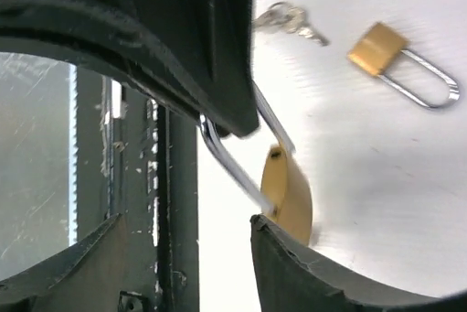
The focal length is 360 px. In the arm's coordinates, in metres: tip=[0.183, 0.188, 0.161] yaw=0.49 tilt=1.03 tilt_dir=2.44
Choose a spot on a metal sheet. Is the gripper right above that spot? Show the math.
Metal sheet: at (395, 170)
Going straight down, the gripper lands at: (291, 208)
Error right in the picture ≈ 0.073 m
Error up in the picture ≈ 0.028 m
Picture right, in the arm's axes = (cos(yaw), sin(yaw)) = (cos(0.49), sin(0.49)) = (0.882, 0.471)
Picture up, in the arm's axes = (-sin(yaw), cos(yaw)) = (-0.471, 0.882)
Move = error right × picture right + error up × picture up = 0.073 × (0.882, 0.471) + 0.028 × (-0.471, 0.882) = (0.051, 0.059) m
New position = tip + move = (0.183, 0.188) + (0.051, 0.059) = (0.234, 0.247) m
Length of the move = √(0.051² + 0.059²) = 0.078 m
Lined up (within 0.02 m)? 0.078 ≥ 0.02, so no
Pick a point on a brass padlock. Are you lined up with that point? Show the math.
Brass padlock: at (380, 47)
Going straight down, the gripper lands at: (291, 208)
Error right in the picture ≈ 0.066 m
Error up in the picture ≈ 0.111 m
Picture right, in the arm's axes = (cos(yaw), sin(yaw)) = (cos(0.49), sin(0.49)) = (0.882, 0.471)
Picture up, in the arm's axes = (-sin(yaw), cos(yaw)) = (-0.471, 0.882)
Move = error right × picture right + error up × picture up = 0.066 × (0.882, 0.471) + 0.111 × (-0.471, 0.882) = (0.006, 0.129) m
New position = tip + move = (0.183, 0.188) + (0.006, 0.129) = (0.189, 0.317) m
Length of the move = √(0.006² + 0.129²) = 0.129 m
Lined up (within 0.02 m)? 0.129 ≥ 0.02, so no
